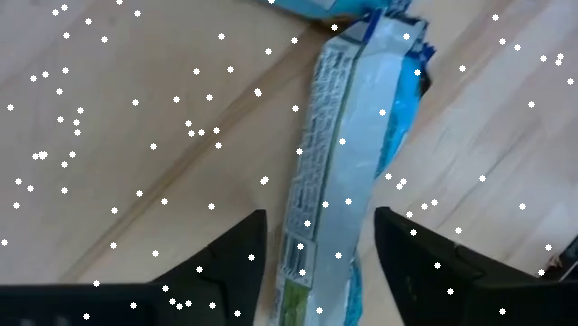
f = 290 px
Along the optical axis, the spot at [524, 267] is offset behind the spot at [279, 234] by 8.1 centimetres.
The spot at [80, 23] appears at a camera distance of 8.6 centimetres.
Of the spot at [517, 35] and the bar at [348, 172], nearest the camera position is the bar at [348, 172].
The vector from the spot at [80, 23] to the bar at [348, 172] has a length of 9.2 centimetres.
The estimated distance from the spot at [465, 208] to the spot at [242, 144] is 13.8 centimetres.
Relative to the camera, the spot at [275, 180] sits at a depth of 12.1 centimetres.
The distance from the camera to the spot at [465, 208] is 17.0 centimetres.
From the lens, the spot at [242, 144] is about 11.2 centimetres away.
